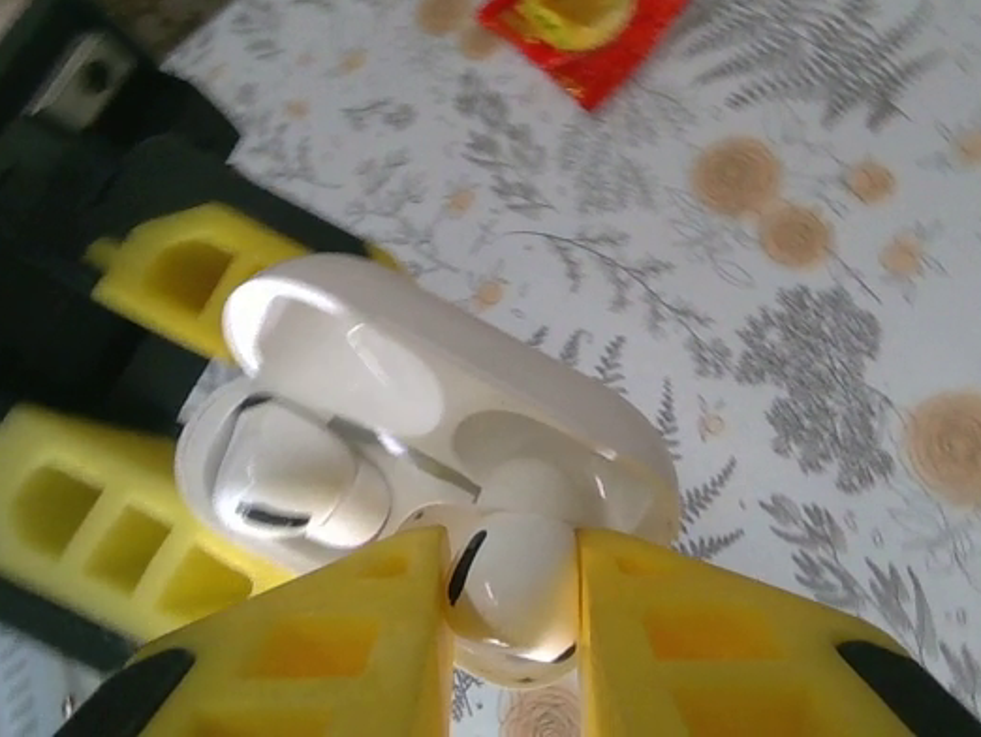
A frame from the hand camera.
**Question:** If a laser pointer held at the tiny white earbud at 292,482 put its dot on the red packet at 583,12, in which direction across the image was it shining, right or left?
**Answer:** right

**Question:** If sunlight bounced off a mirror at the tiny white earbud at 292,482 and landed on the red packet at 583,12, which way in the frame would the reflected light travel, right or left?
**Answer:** right

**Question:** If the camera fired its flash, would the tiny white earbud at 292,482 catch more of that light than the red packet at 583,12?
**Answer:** yes

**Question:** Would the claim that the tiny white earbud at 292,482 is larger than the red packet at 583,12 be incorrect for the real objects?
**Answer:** yes

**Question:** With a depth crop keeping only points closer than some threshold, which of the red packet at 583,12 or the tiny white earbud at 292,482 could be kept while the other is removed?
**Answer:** the tiny white earbud

